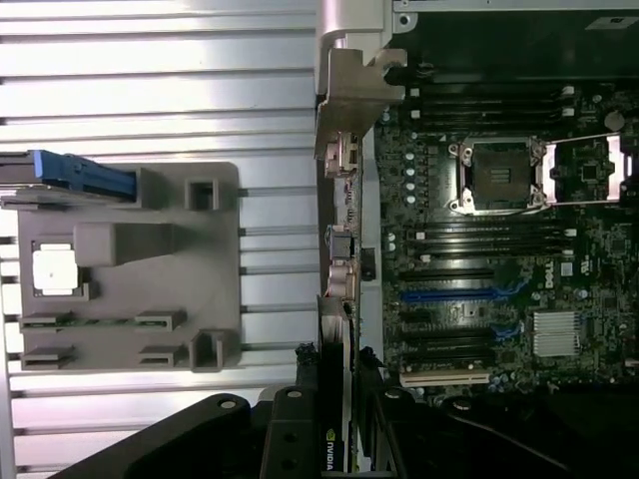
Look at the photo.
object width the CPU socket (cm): 8
